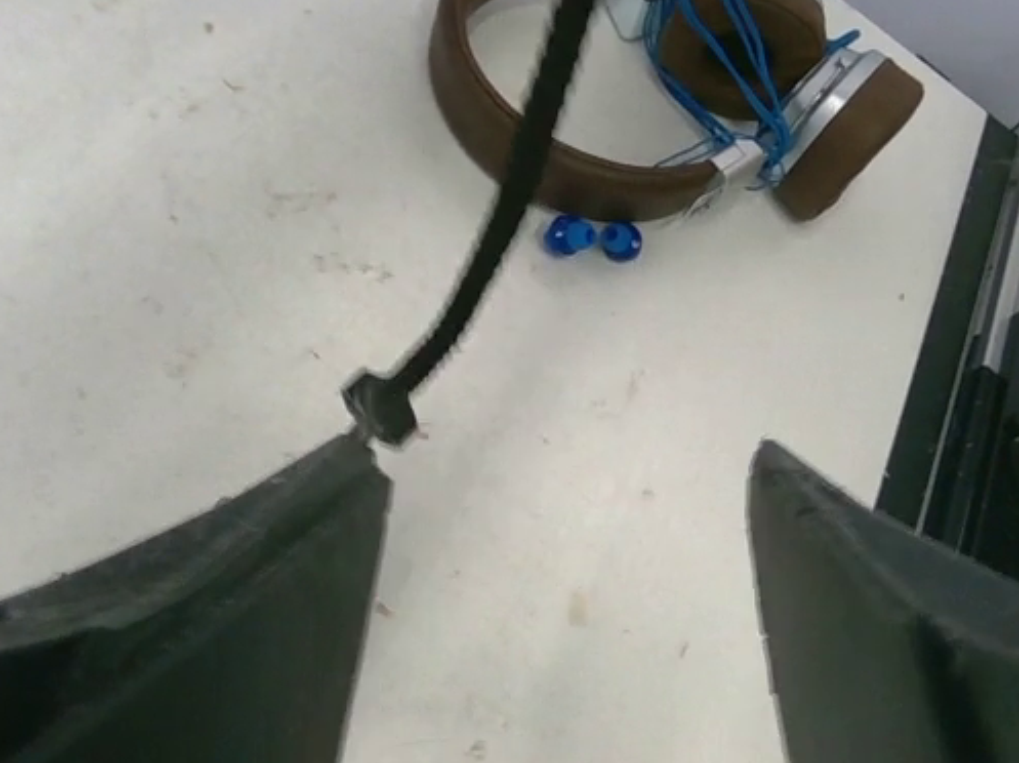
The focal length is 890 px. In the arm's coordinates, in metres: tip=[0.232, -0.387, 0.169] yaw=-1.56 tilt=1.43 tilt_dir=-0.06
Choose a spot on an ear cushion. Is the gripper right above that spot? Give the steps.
Ear cushion: pixel (878, 107)
Spot straight below the gripper: (363, 643)
Offset right in the image ≈ 0.181 m
Offset up in the image ≈ 0.233 m
Image right, in the arm's axes = (cos(yaw), sin(yaw)) = (cos(-1.56), sin(-1.56)) = (0.011, -1.000)
Image up, in the arm's axes = (-sin(yaw), cos(yaw)) = (1.000, 0.011)
Move = offset right × image right + offset up × image up = 0.181 × (0.011, -1.000) + 0.233 × (1.000, 0.011) = (0.235, -0.178) m
Target = tip + move = (0.232, -0.387) + (0.235, -0.178) = (0.467, -0.565) m
Distance to move = √(0.235² + (-0.178)²) = 0.295 m
Lined up (within 0.02 m)? 0.295 ≥ 0.02, so no
